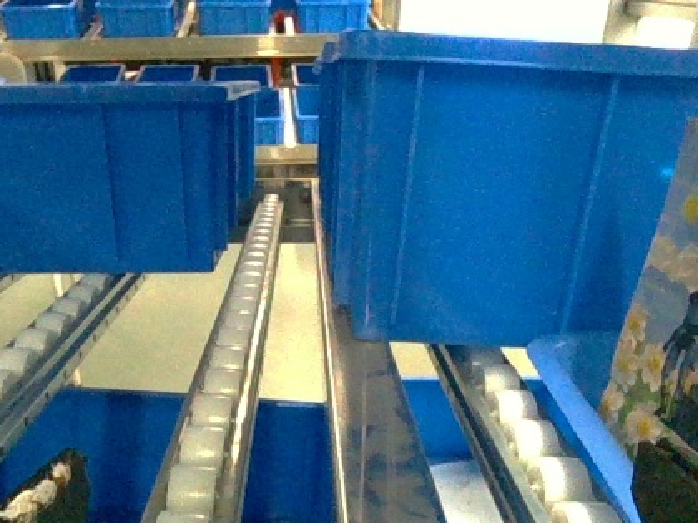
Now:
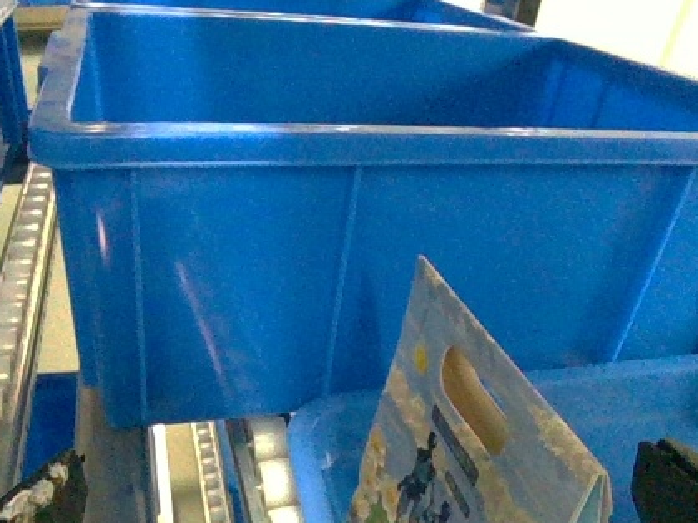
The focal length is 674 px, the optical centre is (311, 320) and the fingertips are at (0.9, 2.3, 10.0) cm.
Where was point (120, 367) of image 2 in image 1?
[378, 274]
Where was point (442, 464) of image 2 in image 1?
out of view
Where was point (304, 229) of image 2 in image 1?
[559, 140]
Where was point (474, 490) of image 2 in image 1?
out of view
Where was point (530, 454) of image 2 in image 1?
out of view
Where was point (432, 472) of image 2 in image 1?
out of view
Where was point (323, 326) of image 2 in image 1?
[568, 247]
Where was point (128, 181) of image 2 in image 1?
[416, 77]
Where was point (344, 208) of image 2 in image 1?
[599, 120]
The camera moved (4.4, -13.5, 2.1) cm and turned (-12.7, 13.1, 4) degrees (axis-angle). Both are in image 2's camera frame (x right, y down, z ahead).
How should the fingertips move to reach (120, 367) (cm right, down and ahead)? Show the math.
Match in image 1: (378, 274)
Lens distortion: small
Corrected for the turn = (378, 274) rotated by (12.7, -13.1, -4) degrees = (213, 119)
Parallax in y = 119 - 367 = -248 px
Pixels from centre = 119 - 320 = -201 px
Depth = (focal length * move down - pixels from centre * move ahead) / parallax = (674 * (-13.5) - (-201) * 2.1) / (-248) = (-9099 - (-422.1)) / (-248) = -8676.9 / (-248) = 35.0 cm
Right of the camera = (x - centre x) * depth / focal length = (120 - 311) * 35.0 / 674 = -9.9 cm
Down from the camera = (y - centre y) * depth / focal length = (367 - 320) * 35.0 / 674 = 2.4 cm
Offset = (right, down, depth) - fingertips = (-9.9, 2.4, 35.0) - (0.9, 2.3, 10.0) = (-10.8, 0.1, 25.0) cm
Between the fingers? no
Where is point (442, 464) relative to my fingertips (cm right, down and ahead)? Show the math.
Match in image 1: out of view, so can't triangulate
Depth ~ 25.3 cm
Right of the camera = (x - centre x) * depth / focal length = (442 - 311) * 25.3 / 674 = 4.9 cm
Down from the camera = (y - centre y) * depth / focal length = (464 - 320) * 25.3 / 674 = 5.4 cm
Offset = (right, down, depth) - fingertips = (4.9, 5.4, 25.3) - (0.9, 2.3, 10.0) = (4.0, 3.1, 15.3) cm
Between the fingers? no
